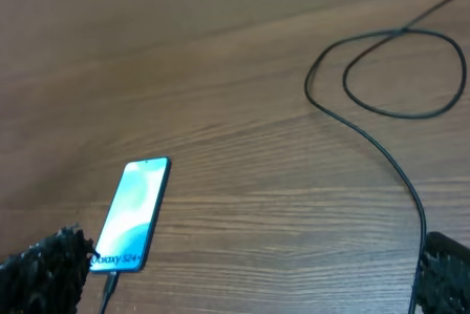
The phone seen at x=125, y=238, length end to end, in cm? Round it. 15
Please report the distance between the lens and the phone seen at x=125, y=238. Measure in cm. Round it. 42
